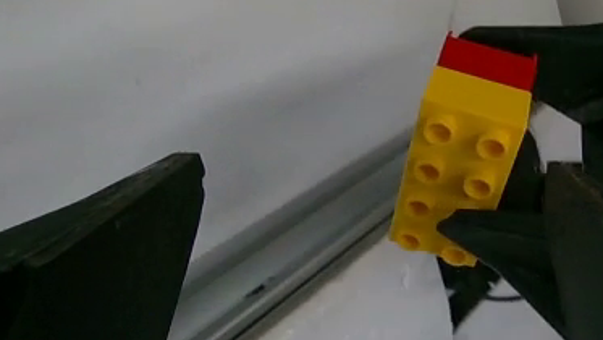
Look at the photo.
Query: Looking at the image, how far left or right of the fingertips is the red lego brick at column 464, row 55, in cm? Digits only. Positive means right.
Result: 2.9
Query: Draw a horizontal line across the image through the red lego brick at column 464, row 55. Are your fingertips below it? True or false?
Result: True
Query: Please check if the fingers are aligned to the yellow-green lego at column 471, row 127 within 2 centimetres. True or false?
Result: False
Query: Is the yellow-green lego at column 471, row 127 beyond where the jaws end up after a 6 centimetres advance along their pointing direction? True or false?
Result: False
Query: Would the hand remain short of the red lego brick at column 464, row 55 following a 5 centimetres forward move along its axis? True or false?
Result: True
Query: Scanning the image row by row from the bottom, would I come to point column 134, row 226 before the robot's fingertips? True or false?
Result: True
